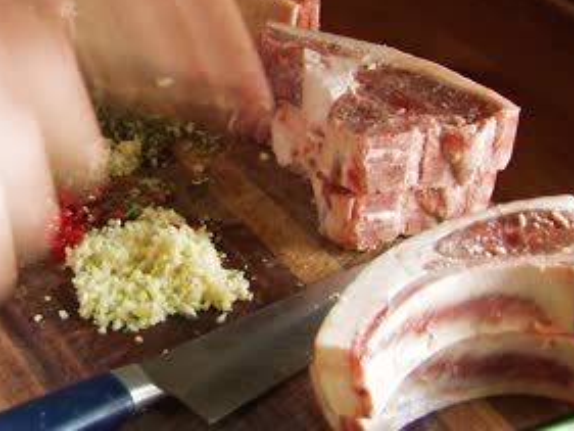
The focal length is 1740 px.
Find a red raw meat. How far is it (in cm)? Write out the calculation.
Pixel: (383, 133)
Edges: (264, 66), (491, 188)
Span in the image = sqrt((491 - 264)**2 + (188 - 66)**2) = 258 px
True span ~ 11.5 cm
Depth = focal length * true span / span in the image = 1740 * 11.5 / 258 = 77.6 cm
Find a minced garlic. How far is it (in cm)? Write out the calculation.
Pixel: (150, 272)
Edges: (74, 272), (242, 272)
Span in the image = 242 - 74 = 168 px
True span ~ 7.2 cm
Depth = focal length * true span / span in the image = 1740 * 7.2 / 168 = 74.6 cm
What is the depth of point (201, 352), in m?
0.71
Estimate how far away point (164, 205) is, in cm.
80.2
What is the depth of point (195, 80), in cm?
84.1
